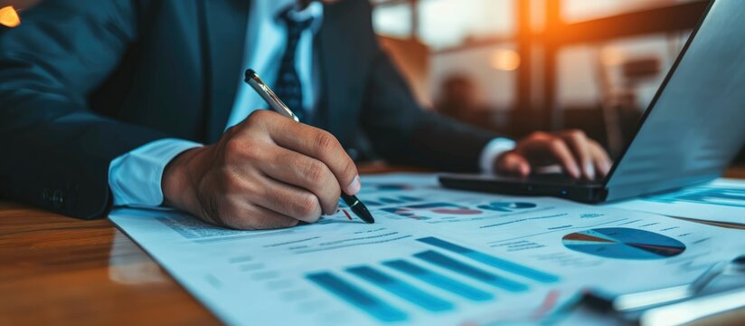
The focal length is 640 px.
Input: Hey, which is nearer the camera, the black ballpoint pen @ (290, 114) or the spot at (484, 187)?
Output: black ballpoint pen @ (290, 114)
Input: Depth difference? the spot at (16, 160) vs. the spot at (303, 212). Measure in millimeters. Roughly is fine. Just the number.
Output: 109
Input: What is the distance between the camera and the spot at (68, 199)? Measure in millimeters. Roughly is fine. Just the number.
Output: 447
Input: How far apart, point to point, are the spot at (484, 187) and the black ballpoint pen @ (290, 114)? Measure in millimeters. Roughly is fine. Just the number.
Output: 197
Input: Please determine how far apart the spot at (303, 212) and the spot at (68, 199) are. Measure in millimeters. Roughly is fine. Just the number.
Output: 180
